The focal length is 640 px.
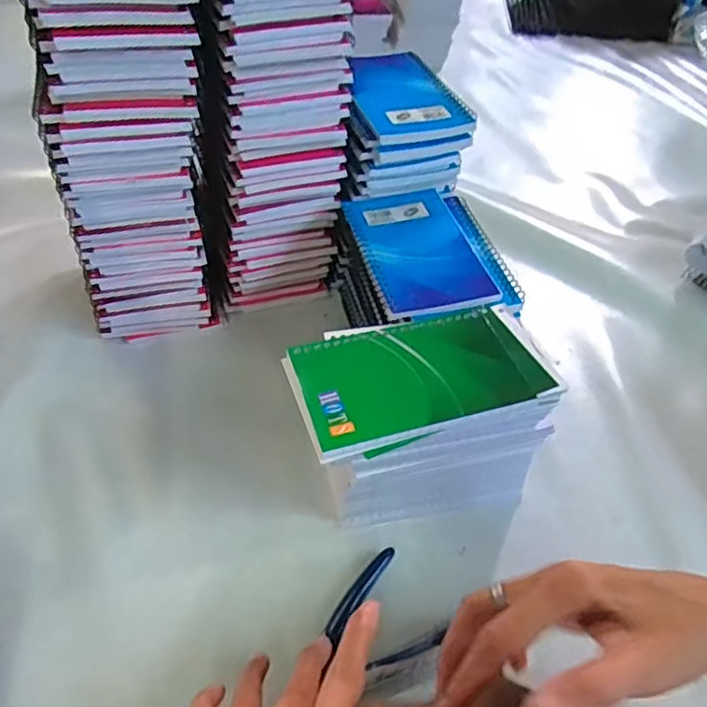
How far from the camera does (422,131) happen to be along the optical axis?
1.602 ft

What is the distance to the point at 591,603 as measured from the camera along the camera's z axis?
0.284 metres

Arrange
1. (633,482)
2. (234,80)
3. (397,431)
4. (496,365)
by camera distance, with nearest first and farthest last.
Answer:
(397,431), (496,365), (234,80), (633,482)

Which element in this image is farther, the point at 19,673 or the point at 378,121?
the point at 378,121

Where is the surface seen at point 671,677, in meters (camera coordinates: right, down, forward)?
(0.131, 0.134, 0.262)

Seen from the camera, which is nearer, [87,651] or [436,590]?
[87,651]

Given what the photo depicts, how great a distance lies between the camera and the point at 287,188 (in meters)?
0.492

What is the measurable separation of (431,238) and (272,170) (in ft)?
0.424

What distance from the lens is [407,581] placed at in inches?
16.21

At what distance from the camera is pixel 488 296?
0.439 m

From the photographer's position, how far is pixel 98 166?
43.5 centimetres

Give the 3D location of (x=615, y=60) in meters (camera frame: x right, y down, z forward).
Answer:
(0.413, -0.463, 1.002)

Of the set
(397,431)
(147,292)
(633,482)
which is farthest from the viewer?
(147,292)

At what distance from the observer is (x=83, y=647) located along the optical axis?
0.369 metres

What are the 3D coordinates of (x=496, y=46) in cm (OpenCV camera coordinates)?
(23.3, -50.1, 103.5)

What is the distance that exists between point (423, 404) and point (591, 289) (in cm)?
37.4

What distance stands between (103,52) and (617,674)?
417 mm

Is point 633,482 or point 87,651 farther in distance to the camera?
point 633,482

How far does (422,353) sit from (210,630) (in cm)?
21.2

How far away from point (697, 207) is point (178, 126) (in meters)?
0.591

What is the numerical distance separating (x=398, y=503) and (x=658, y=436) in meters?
0.225

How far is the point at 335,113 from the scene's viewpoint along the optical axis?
461 mm

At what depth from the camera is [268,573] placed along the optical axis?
415mm
